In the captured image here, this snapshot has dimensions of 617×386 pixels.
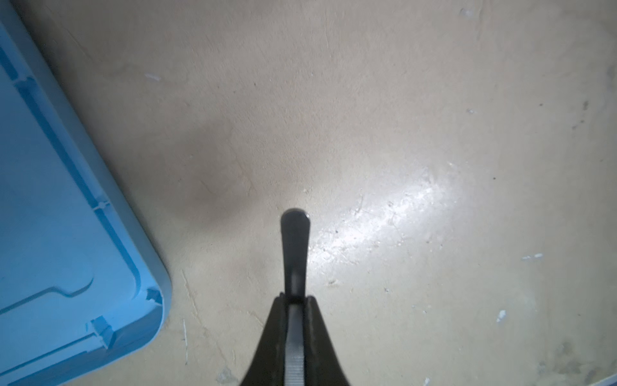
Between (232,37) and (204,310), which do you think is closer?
(232,37)

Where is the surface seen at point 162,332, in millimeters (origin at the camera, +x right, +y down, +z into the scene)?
(-103, 106, 167)

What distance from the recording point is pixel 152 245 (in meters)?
0.152

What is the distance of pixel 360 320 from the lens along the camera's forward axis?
16.8 centimetres

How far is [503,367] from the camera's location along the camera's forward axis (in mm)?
181

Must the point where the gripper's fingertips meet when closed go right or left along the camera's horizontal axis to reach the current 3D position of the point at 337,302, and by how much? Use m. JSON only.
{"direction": "right", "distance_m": 0.032}

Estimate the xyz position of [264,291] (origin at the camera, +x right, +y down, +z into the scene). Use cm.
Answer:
(-2.4, 7.4, 16.1)

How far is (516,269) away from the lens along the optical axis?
0.533ft

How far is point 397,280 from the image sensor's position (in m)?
0.162

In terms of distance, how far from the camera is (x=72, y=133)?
0.123 m

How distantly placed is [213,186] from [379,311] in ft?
0.499

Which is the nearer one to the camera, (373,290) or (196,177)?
(196,177)

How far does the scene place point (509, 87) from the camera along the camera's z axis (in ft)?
0.446

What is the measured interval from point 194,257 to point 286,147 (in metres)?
0.098

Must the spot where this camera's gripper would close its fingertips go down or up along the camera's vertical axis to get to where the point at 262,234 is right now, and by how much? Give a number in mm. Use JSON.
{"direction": "up", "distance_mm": 19}

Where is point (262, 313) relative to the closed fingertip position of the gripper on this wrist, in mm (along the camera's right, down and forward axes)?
(-25, 40, 71)

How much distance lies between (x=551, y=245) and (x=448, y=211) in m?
0.085

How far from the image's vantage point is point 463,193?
149mm

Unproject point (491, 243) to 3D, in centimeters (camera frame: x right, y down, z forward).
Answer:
(14.3, 3.9, 15.8)

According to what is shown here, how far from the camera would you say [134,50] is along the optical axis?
12.6 cm

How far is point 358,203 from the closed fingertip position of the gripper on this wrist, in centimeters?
8.1

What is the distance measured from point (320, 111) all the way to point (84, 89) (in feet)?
0.468

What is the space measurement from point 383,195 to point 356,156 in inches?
1.27

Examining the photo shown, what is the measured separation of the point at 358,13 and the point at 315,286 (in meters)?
0.169
